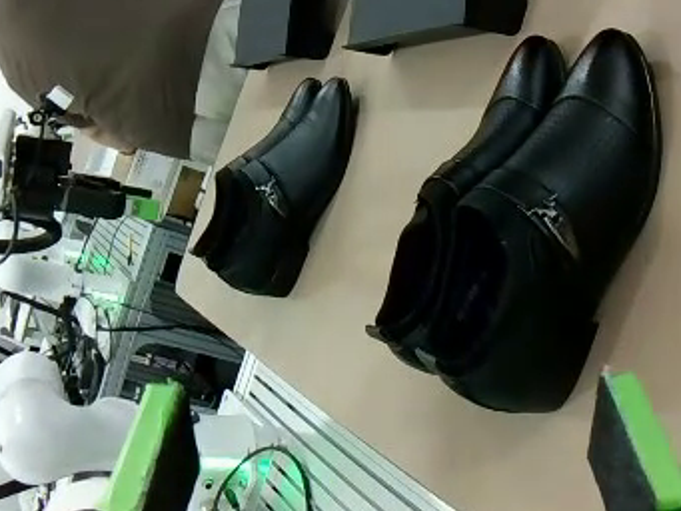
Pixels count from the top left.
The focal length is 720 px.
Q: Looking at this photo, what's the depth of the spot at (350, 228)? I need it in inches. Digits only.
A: 30.3
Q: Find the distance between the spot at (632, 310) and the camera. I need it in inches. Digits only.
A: 17.2
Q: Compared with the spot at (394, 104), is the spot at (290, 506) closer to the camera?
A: no
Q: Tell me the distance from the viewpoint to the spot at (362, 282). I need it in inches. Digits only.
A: 28.2
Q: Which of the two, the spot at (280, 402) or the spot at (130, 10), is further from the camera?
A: spot at (130, 10)
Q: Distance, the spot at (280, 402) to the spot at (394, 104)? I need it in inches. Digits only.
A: 21.1
